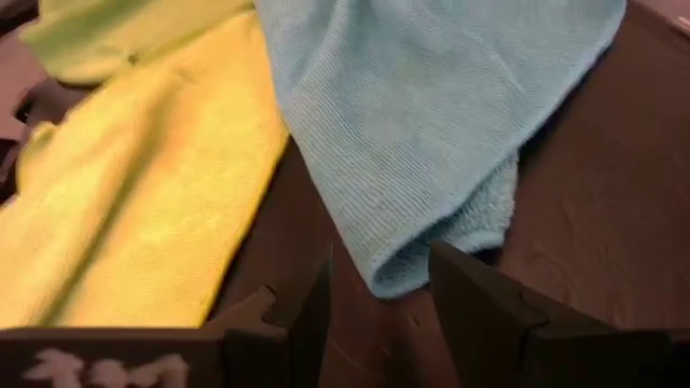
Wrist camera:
**How big is the sideways gap from the hand to the cloth @ (145, 177), and which way in millimeters? No need to be exact.**
To be in line with the cloth @ (145, 177), the fingertips should slide 139mm left.

**How big is the sideways gap from the hand to the turquoise towel @ (423, 82), and which way in millimeters? No need to be exact.**
To be in line with the turquoise towel @ (423, 82), the fingertips should slide 28mm right.

**What is the remaining forward travel for the fingers to reach the turquoise towel @ (423, 82) in millimeters? No need to be exact.**
The approach-axis offset between the TCP and the turquoise towel @ (423, 82) is 90mm.

**Along the approach direction, how far must the gripper still advance to reach the cloth @ (145, 177) in millimeters? No need to be exact.**
The forward offset of the cloth @ (145, 177) from the gripper's fingertips along the approach axis is 116mm.

